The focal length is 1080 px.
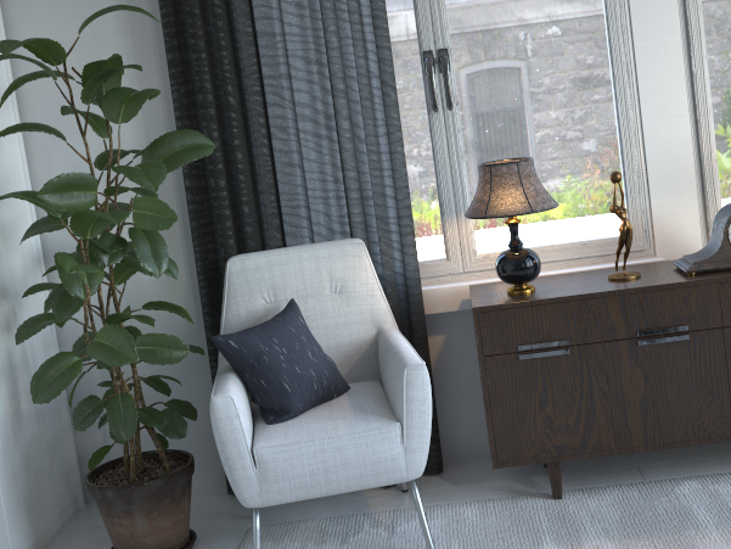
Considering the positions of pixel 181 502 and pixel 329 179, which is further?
pixel 329 179

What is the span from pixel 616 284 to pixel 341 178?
3.00 ft

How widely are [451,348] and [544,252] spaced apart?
45cm

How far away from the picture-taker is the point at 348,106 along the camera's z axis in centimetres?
336

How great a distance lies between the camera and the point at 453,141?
11.5 feet

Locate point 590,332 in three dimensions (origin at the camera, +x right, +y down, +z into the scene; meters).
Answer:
(0.64, 0.17, 3.07)

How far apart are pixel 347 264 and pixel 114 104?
876mm

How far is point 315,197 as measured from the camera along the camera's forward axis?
342 cm

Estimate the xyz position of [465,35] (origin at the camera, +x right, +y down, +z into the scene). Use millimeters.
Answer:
(324, -776, 3468)

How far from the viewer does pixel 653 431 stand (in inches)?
122

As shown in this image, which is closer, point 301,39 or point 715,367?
point 715,367

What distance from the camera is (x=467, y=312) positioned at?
359cm

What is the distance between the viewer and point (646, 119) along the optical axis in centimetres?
345

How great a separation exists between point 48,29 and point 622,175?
6.26 ft

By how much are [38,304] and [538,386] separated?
65.0 inches

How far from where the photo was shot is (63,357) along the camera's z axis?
291 centimetres

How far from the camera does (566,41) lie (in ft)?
11.3

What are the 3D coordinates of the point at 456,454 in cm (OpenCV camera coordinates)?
(31, 61, 367)

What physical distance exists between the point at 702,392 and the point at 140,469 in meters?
1.66

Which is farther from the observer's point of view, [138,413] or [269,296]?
[269,296]

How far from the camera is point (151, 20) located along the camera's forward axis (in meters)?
3.51
